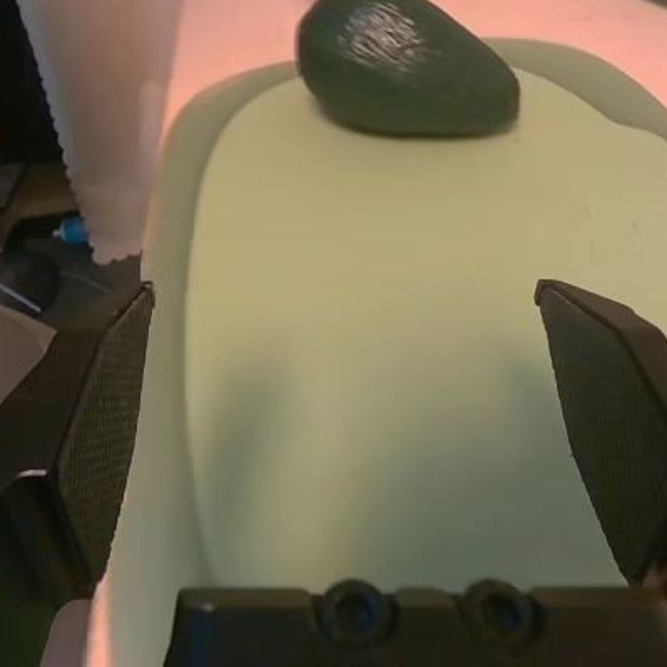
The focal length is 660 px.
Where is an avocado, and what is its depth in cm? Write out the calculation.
Location: (388, 64)
Edge pixels: (296, 59), (500, 59)
Size in the image = 500 - 296 = 204 px
Physical size ≈ 7.8 cm
Depth = focal length × physical size / size in the image = 660 × 7.8 / 204 = 25.2 cm
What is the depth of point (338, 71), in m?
0.249
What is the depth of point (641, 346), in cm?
9.5
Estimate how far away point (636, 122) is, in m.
0.255
